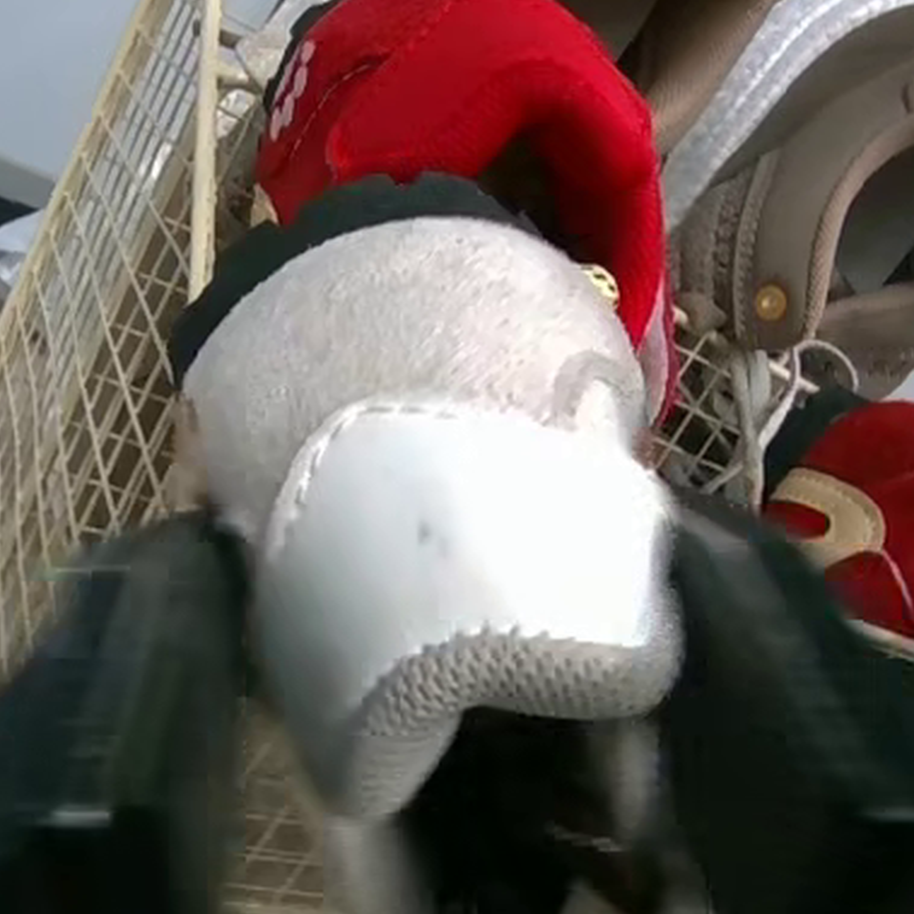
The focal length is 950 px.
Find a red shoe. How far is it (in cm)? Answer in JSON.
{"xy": [444, 68], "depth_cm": 12.4}
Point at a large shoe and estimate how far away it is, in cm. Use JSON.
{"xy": [835, 194], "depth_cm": 23.7}
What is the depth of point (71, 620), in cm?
7.2
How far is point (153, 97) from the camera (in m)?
0.231
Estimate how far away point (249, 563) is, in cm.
8.5
